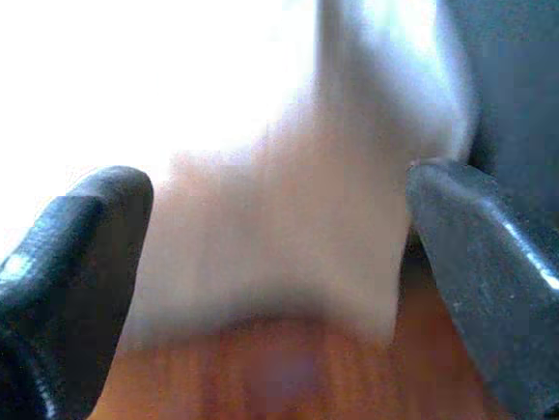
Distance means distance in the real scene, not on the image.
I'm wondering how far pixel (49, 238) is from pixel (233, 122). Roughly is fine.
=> 5 in
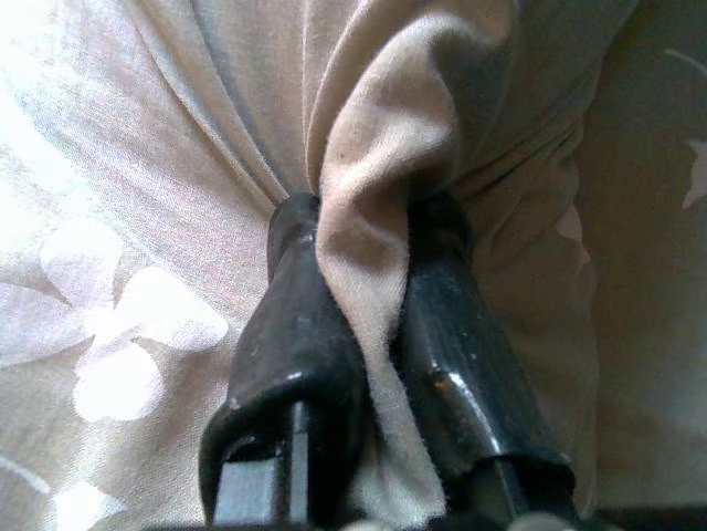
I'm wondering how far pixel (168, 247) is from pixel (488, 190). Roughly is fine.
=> 3 in
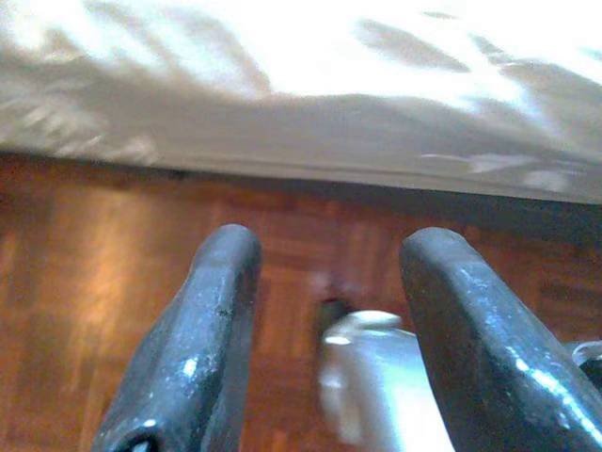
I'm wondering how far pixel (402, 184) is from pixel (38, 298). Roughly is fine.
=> 27 in
